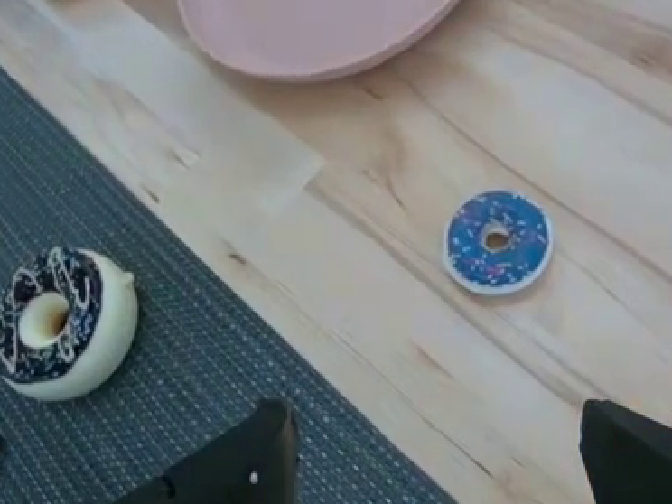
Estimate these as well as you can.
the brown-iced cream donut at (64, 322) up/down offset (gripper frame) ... 0.05 m down
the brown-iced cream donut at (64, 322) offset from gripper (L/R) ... 0.18 m to the left
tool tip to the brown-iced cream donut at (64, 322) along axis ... 0.19 m
